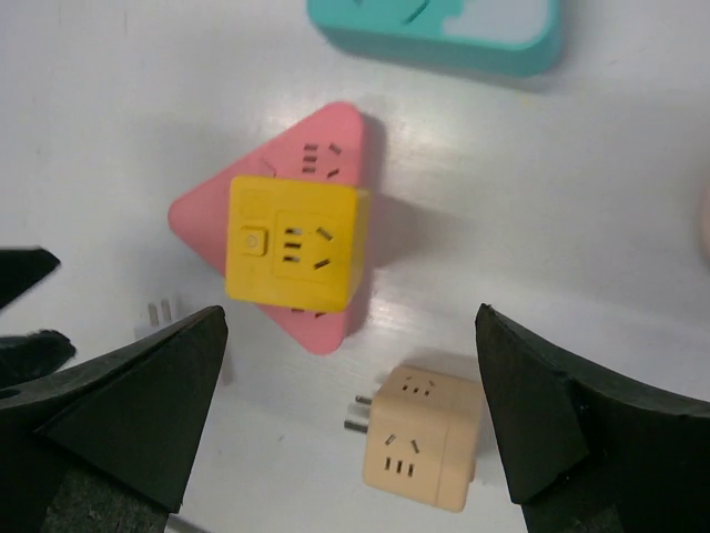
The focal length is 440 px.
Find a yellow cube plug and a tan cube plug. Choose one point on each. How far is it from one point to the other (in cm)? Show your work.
Yellow cube plug: at (294, 245), depth ≈ 20.1 cm
Tan cube plug: at (422, 439), depth ≈ 22.9 cm
Difference across the image ≈ 11.8 cm
Depth difference = 22.9 - 20.1 = 2.8 cm
Total distance = sqrt(difference across the image^2 + depth difference^2) = sqrt(11.8^2 + 2.8^2) = 12.1 cm
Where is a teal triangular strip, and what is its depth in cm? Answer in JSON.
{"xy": [444, 27], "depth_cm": 21.0}
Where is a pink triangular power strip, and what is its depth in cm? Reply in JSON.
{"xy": [323, 146], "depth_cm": 24.9}
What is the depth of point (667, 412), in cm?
6.2
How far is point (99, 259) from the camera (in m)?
0.358
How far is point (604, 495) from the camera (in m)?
0.069
